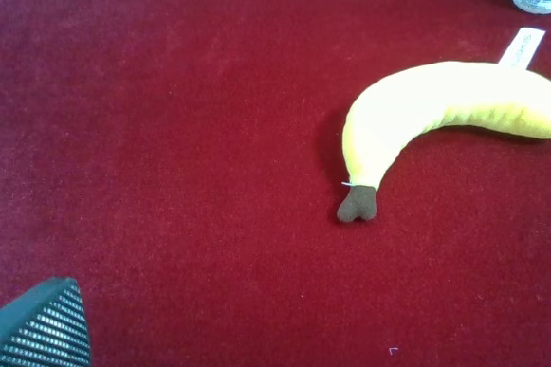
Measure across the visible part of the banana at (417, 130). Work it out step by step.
True size ≈ 15.6 cm
Endpoints: (345, 162), (543, 76)
Size in pixels = √((543 − 345)² + (162 − 76)²) = 216 px
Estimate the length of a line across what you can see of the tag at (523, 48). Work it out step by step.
True size ≈ 2.0 cm
Endpoints: (512, 41), (533, 54)
Size in pixels = √((533 − 512)² + (54 − 41)²) = 25 px
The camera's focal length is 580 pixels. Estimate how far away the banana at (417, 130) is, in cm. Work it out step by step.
Distance = focal length × true size ÷ size in pixels = 580 × 15.6 ÷ 216 = 41.9 cm
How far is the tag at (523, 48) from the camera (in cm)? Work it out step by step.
Distance = focal length × true size ÷ size in pixels = 580 × 2.0 ÷ 25 = 46.4 cm
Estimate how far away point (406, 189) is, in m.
0.41
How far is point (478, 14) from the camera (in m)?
0.50
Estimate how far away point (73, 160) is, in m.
0.43
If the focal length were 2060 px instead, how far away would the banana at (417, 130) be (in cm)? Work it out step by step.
Distance = focal length × true size ÷ size in pixels = 2060 × 15.6 ÷ 216 = 148.8 cm
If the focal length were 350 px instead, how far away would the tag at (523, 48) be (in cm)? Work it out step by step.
Distance = focal length × true size ÷ size in pixels = 350 × 2.0 ÷ 25 = 28.0 cm
